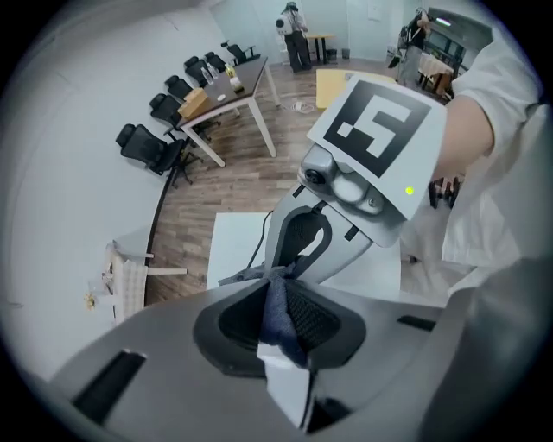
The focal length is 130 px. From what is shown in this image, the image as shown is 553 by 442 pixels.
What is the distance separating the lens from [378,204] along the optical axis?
3.65 inches

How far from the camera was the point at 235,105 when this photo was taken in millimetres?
798

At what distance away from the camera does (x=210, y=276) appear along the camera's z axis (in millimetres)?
405

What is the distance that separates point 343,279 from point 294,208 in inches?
11.60

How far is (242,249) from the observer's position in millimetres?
406

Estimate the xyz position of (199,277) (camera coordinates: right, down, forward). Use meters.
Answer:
(-0.858, 0.661, 1.260)

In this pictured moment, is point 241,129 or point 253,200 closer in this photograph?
point 253,200

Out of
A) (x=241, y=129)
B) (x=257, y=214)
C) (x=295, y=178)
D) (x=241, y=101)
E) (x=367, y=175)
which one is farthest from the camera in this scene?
(x=241, y=129)

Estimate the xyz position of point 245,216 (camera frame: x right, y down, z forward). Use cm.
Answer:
(-10.2, -0.7, 43.2)

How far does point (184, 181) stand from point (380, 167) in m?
2.332

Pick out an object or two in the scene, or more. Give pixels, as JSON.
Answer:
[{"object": "cloth", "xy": [278, 311]}]

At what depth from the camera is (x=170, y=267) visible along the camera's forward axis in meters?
1.408

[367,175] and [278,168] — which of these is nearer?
[367,175]

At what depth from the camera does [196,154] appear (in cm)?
187.9

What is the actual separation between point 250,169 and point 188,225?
1.056m

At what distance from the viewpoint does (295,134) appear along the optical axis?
1454mm

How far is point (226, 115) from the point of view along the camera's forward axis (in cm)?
199.1

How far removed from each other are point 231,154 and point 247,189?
669mm
